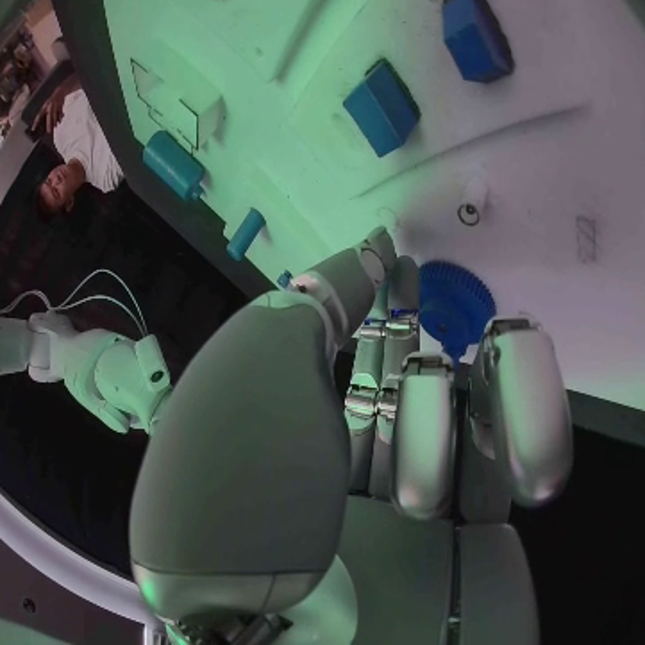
distance from camera to the point at <242, 231>?
Answer:
0.199 m
As seen in the photo, which lies farther from the camera: the blue gear located at <454, 302> or the point at <474, 251>?
Answer:
the blue gear located at <454, 302>
